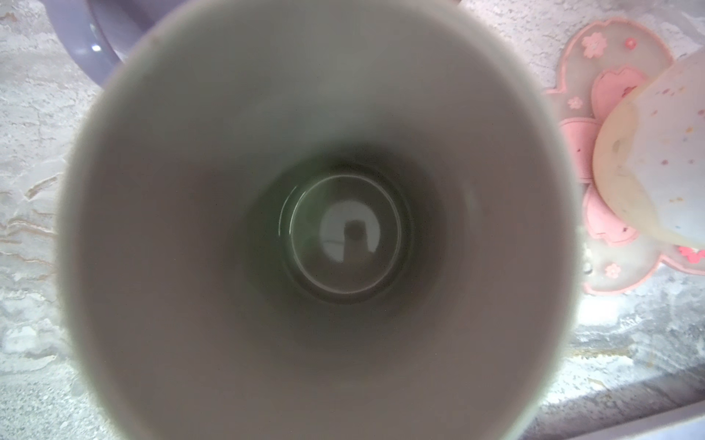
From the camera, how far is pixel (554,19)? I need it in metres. Approx. 0.155 m
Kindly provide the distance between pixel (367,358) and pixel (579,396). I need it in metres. Approx. 0.152 m
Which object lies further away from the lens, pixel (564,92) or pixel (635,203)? Pixel (564,92)
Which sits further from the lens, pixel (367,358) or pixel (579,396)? Pixel (579,396)
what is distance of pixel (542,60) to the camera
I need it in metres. Approx. 0.154 m
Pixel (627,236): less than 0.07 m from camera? No
